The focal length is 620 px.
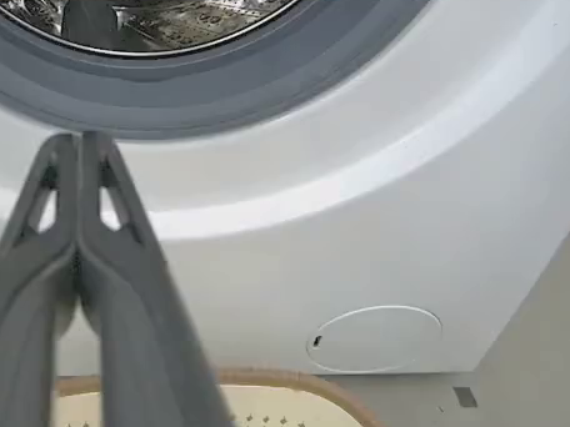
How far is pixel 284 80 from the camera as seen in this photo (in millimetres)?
396

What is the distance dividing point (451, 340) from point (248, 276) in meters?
0.217

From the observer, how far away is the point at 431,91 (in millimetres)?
427

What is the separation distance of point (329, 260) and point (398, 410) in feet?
0.759

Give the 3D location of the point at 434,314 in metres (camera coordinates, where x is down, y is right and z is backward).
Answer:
(0.082, 0.118, -0.590)

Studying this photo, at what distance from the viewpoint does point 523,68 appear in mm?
412

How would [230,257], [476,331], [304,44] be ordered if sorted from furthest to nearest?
[476,331] > [230,257] > [304,44]

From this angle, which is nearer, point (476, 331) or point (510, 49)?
point (510, 49)

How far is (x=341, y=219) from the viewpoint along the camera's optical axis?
1.552 ft

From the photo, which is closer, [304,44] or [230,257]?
[304,44]

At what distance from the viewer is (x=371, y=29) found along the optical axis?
382mm

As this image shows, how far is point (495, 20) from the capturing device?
397mm

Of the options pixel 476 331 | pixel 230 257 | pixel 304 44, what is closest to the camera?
pixel 304 44

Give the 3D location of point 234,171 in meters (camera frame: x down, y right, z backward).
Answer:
(-0.029, -0.036, -0.446)

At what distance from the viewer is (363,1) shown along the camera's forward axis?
15.09 inches

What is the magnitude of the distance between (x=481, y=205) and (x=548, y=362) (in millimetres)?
316

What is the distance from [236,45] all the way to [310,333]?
0.894ft

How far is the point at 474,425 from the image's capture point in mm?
676

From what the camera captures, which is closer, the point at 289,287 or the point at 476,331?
the point at 289,287

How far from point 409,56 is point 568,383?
0.454 metres

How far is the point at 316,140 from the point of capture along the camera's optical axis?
439mm

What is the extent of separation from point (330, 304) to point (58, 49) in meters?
0.306

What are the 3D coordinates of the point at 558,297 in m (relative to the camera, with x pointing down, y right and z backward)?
(0.087, 0.286, -0.798)
